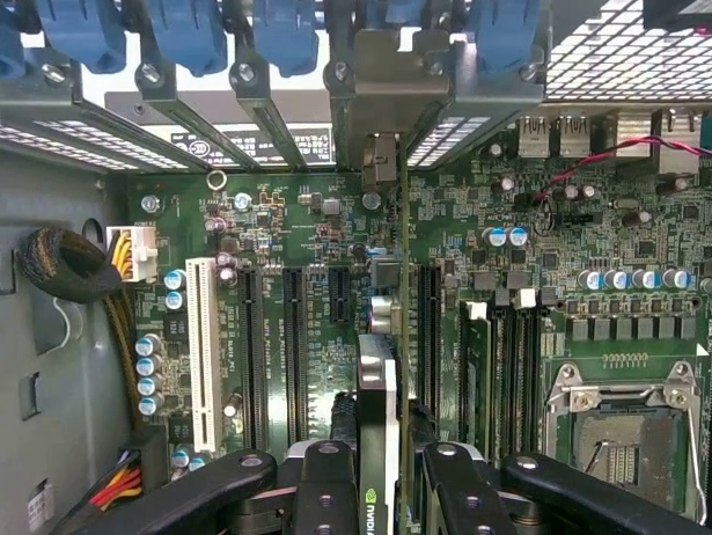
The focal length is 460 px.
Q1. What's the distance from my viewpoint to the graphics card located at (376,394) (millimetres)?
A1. Close to 131 millimetres.

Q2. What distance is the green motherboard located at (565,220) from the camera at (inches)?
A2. The camera is 8.0 inches from the green motherboard located at (565,220).

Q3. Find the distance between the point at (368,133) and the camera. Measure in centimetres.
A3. About 13.6 centimetres.

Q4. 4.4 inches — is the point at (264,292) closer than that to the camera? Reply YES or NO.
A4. NO

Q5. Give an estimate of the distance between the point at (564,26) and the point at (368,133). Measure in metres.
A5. That's roughly 0.057 metres.

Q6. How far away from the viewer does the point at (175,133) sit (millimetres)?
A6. About 138 millimetres from the camera.

